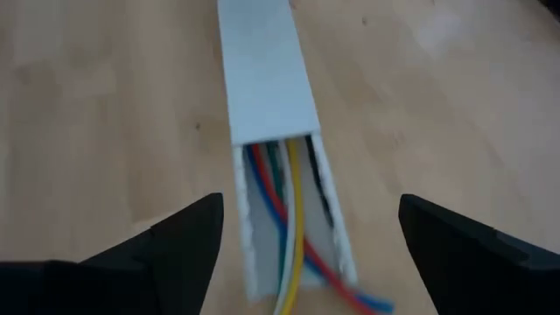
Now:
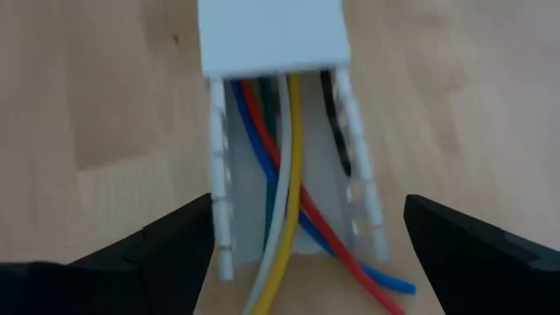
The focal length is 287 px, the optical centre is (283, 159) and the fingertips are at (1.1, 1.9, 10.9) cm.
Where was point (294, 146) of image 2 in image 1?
[296, 201]
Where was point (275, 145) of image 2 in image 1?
[282, 203]
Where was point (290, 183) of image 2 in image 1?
[296, 231]
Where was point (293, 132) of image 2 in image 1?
[295, 189]
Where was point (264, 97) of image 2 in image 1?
[270, 161]
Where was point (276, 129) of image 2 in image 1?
[282, 189]
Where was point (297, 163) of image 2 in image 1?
[299, 216]
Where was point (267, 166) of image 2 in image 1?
[277, 219]
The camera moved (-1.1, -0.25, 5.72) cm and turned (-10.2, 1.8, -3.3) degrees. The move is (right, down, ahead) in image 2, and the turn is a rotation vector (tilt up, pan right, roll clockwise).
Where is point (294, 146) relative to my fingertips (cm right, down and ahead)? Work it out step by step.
Same point in image 1: (296, 201)
Lens distortion: small
Corrected for the turn = (296, 201) rotated by (10.2, -1.8, 3.3) degrees = (286, 150)
Parallax in x = 286 - 294 = -8 px, too small to triangulate
Estimated depth ~ 12.5 cm
Right of the camera = (x - centre x) * depth / focal length = (294 - 283) * 12.5 / 287 = 0.5 cm
Down from the camera = (y - centre y) * depth / focal length = (146 - 159) * 12.5 / 287 = -0.6 cm
Offset = (right, down, depth) - fingertips = (0.5, -0.6, 12.5) - (1.1, 1.9, 10.9) = (-0.6, -2.5, 1.6) cm
Between the fingers? no
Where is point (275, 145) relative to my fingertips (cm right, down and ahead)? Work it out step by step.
Same point in image 1: (282, 203)
Lens distortion: small
Corrected for the turn = (282, 203) rotated by (10.2, -1.8, 3.3) degrees = (272, 151)
Parallax in y = 151 - 145 = 6 px, too small to triangulate
Estimated depth ~ 12.9 cm
Right of the camera = (x - centre x) * depth / focal length = (275 - 283) * 12.9 / 287 = -0.4 cm
Down from the camera = (y - centre y) * depth / focal length = (145 - 159) * 12.9 / 287 = -0.6 cm
Offset = (right, down, depth) - fingertips = (-0.4, -0.6, 12.9) - (1.1, 1.9, 10.9) = (-1.5, -2.5, 2.0) cm
Between the fingers? no
